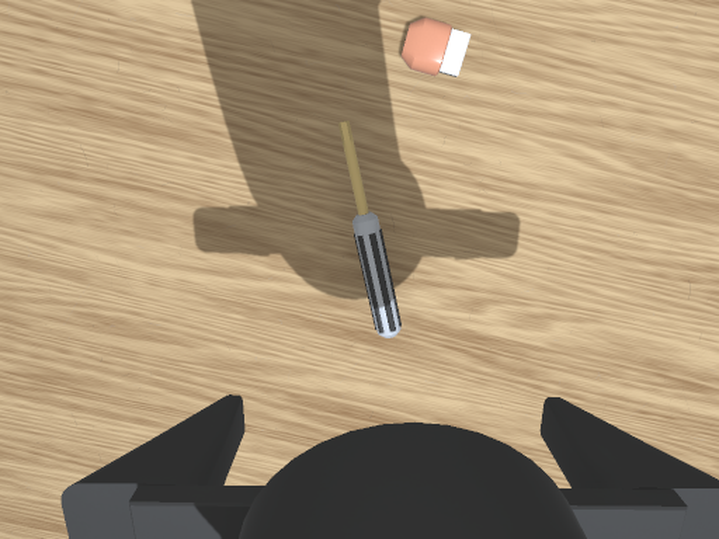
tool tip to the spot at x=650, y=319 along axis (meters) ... 0.13
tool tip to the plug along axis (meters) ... 0.12
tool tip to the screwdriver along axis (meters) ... 0.12
